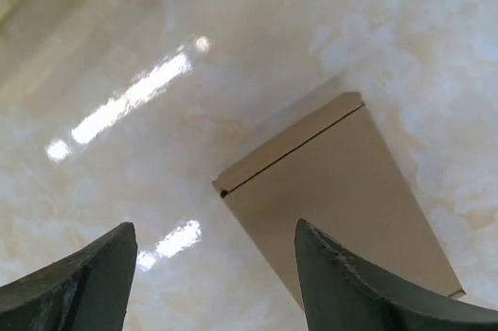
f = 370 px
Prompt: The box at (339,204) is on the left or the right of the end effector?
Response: right

